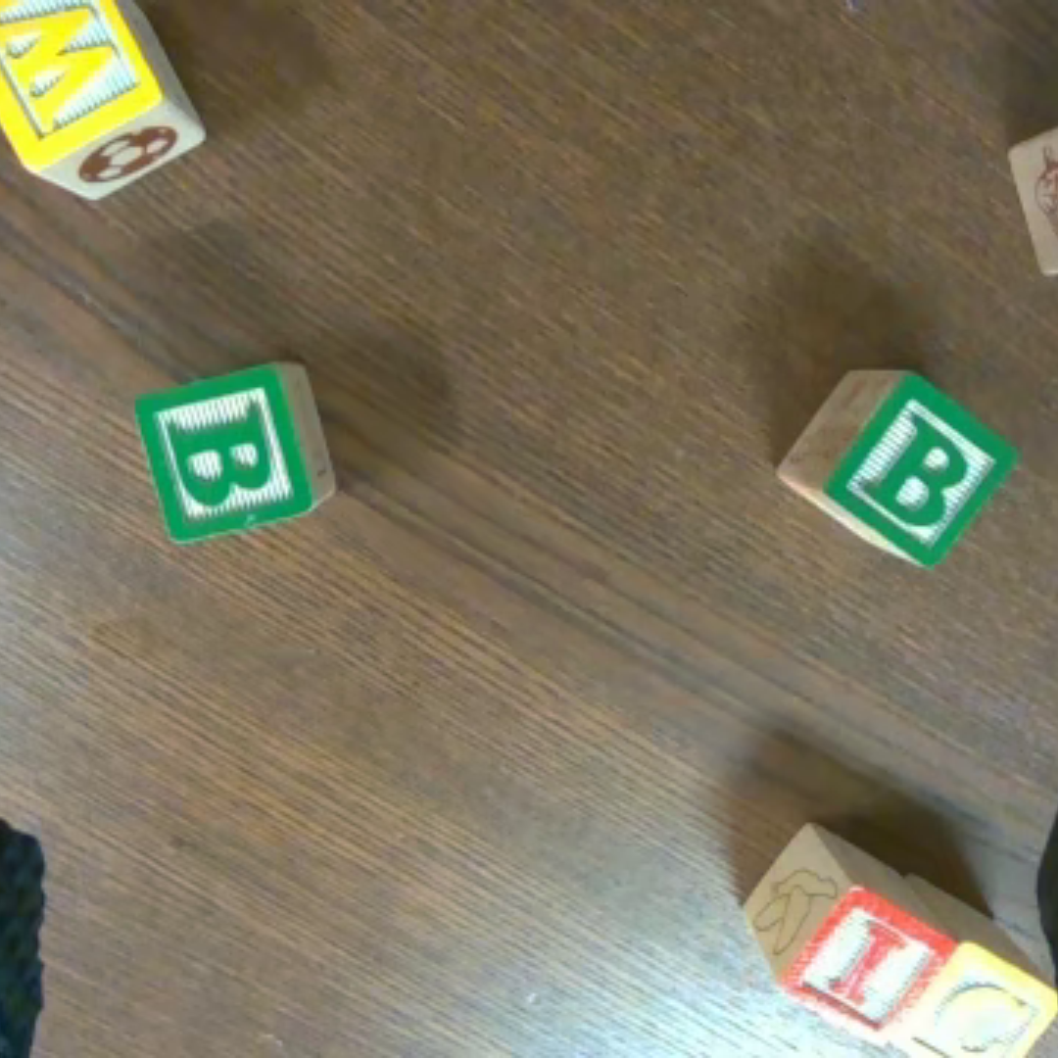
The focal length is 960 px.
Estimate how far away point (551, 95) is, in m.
0.21
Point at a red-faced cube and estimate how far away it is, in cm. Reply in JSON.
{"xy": [853, 944], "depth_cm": 21.0}
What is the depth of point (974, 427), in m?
0.19
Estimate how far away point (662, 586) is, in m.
0.23
